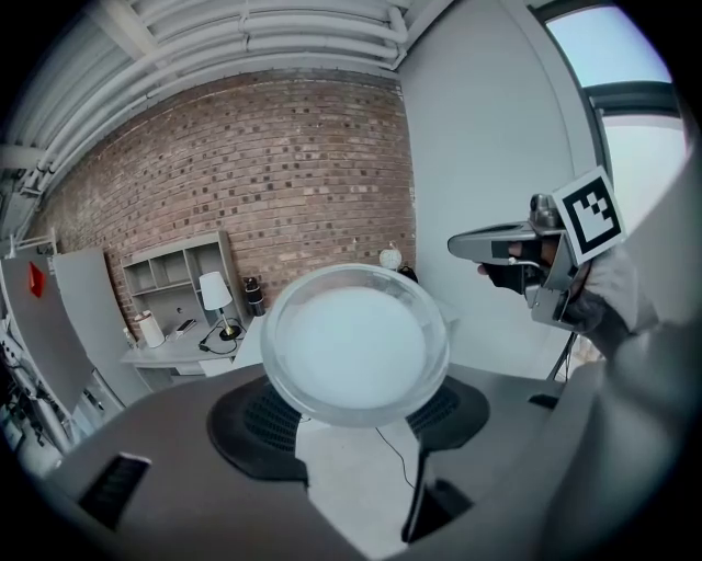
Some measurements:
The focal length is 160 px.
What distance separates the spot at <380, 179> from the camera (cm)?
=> It's about 108.7 cm away.
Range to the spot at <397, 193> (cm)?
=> I'd estimate 115.4 cm.
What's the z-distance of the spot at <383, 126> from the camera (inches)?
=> 38.3 in.
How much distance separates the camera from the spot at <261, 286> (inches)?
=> Estimated at 41.6 in.
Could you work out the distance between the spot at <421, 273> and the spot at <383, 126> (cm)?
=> Close to 120.7 cm.
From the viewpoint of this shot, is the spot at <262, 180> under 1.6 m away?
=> yes
